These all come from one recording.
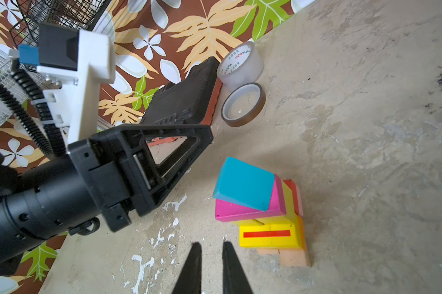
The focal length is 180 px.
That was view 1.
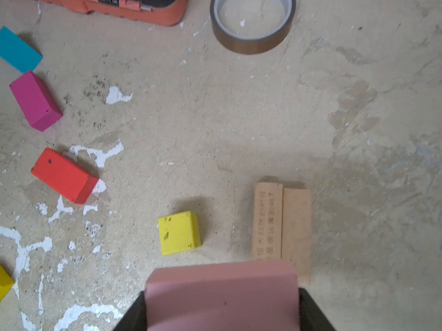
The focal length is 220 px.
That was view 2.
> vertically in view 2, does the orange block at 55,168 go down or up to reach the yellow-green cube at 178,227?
down
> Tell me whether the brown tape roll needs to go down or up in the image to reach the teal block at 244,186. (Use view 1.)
down
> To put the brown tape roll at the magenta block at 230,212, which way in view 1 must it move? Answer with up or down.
down
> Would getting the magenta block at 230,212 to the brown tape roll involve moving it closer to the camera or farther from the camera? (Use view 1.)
farther
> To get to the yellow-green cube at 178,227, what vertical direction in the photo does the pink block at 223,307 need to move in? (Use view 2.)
up
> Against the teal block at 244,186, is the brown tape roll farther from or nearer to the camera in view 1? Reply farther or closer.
farther
